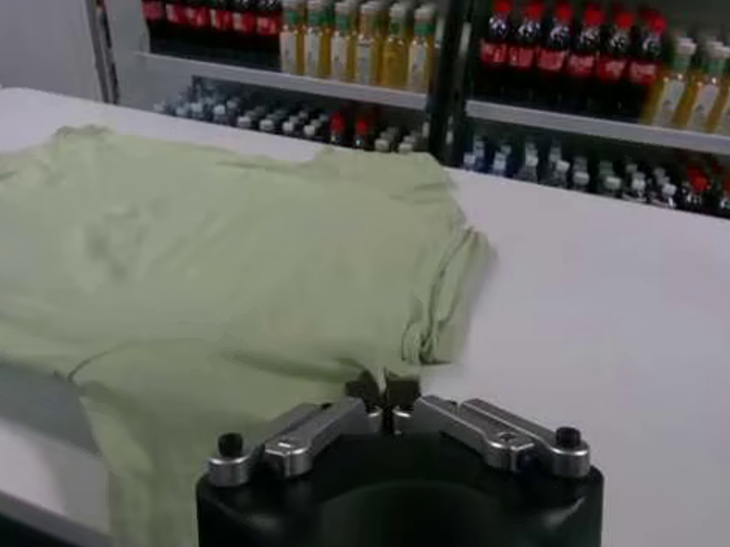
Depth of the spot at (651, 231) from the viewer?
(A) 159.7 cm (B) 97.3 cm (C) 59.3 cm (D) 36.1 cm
(C)
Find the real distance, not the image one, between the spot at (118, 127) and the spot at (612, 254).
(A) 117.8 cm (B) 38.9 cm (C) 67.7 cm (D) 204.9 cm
(C)
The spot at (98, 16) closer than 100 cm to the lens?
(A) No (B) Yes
(A)
